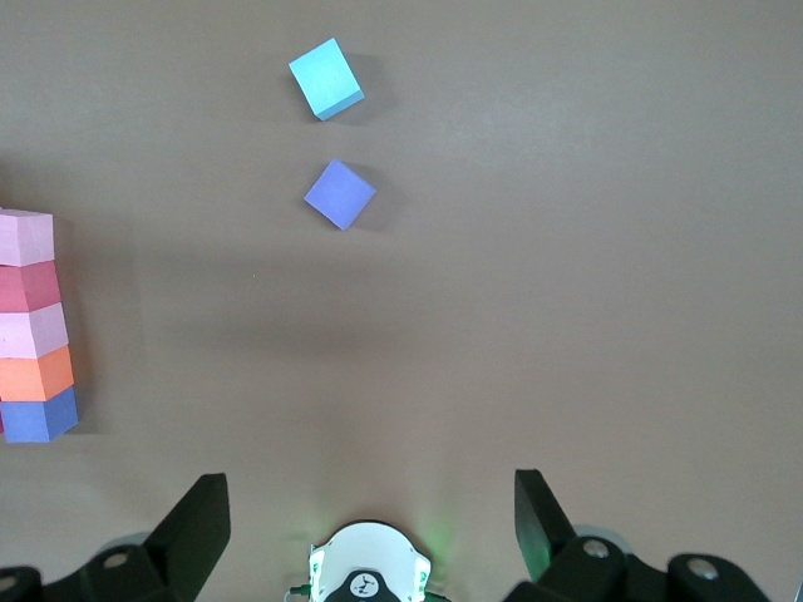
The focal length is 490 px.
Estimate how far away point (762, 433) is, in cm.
69.4
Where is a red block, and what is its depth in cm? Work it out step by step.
Location: (29, 289)
Opposite edges: (26, 266), (31, 311)
Apparent size = √((31 - 26)² + (311 - 266)²) = 45 px
Physical size ≈ 5.7 cm
Distance = focal length × physical size / apparent size = 490 × 5.7 / 45 = 62.1 cm
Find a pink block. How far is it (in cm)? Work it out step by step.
Location: (31, 335)
Opposite edges: (27, 313), (36, 358)
Apparent size = √((36 - 27)² + (358 - 313)²) = 46 px
Physical size ≈ 6.2 cm
Distance = focal length × physical size / apparent size = 490 × 6.2 / 46 = 66.0 cm
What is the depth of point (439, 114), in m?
0.60
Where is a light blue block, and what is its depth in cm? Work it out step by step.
Location: (321, 72)
Opposite edges: (302, 92), (349, 68)
Apparent size = √((349 - 302)² + (92 - 68)²) = 53 px
Physical size ≈ 5.9 cm
Distance = focal length × physical size / apparent size = 490 × 5.9 / 53 = 54.5 cm
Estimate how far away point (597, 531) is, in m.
0.74
